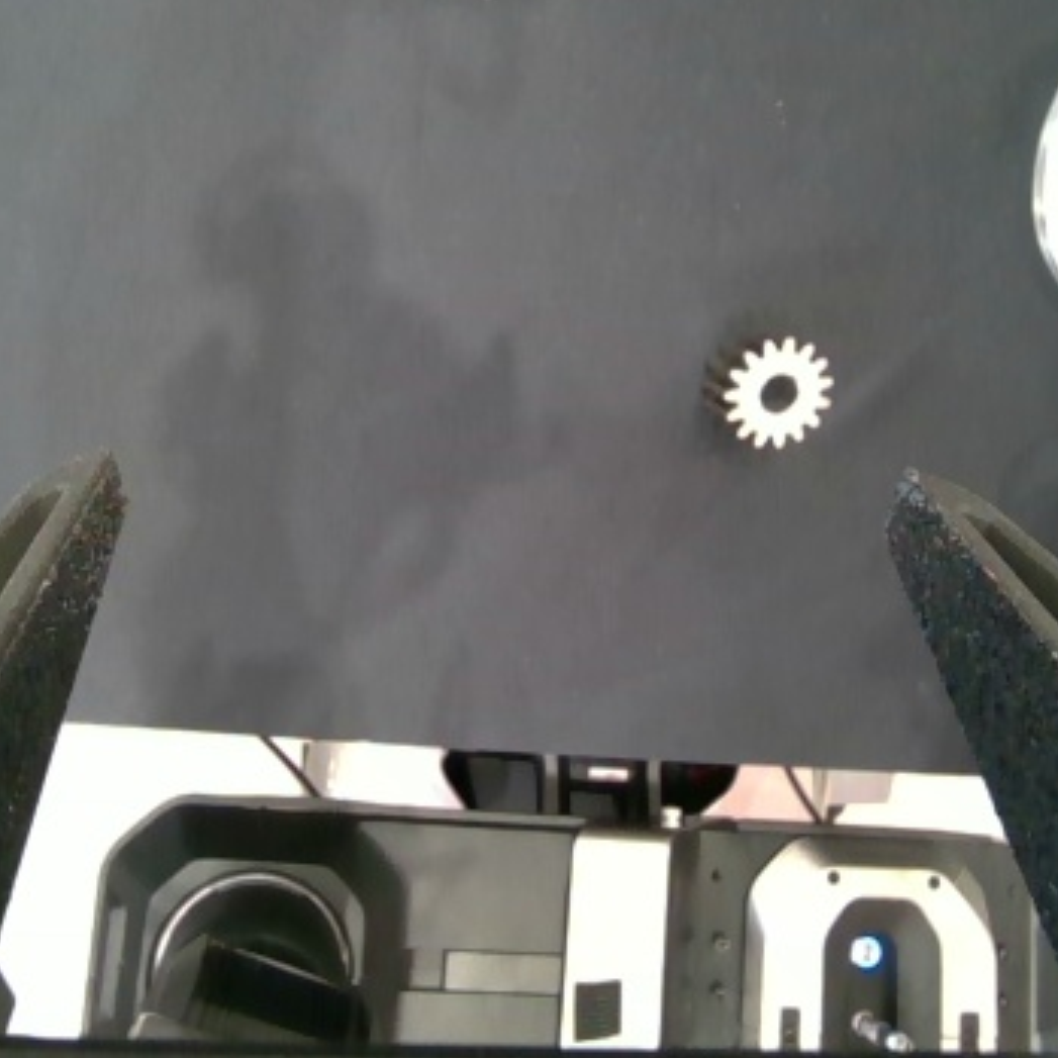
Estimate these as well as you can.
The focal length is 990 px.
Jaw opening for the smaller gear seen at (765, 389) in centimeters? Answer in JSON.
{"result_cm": 5}
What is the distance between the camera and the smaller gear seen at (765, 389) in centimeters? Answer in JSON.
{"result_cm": 38}
